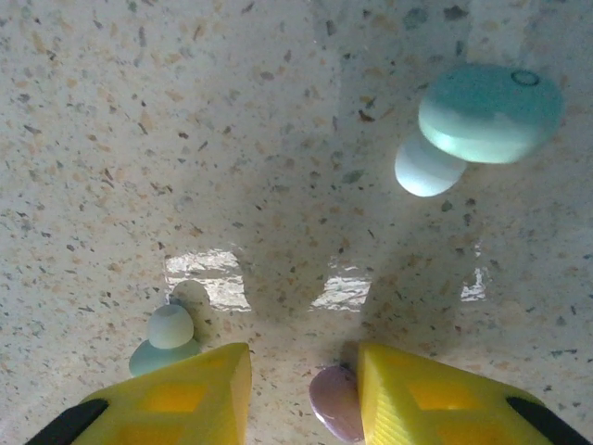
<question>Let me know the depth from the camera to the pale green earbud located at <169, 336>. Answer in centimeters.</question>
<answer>9.6 centimeters.</answer>
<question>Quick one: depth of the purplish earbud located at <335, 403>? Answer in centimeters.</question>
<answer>That's 9.1 centimeters.</answer>
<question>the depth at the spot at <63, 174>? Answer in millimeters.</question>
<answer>It's 92 millimeters away.</answer>
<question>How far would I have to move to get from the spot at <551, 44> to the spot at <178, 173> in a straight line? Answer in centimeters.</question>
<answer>Looks like 7.7 centimeters.</answer>
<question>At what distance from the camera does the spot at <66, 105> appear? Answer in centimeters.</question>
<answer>I'd estimate 8.3 centimeters.</answer>
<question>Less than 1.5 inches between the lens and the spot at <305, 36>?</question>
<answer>no</answer>
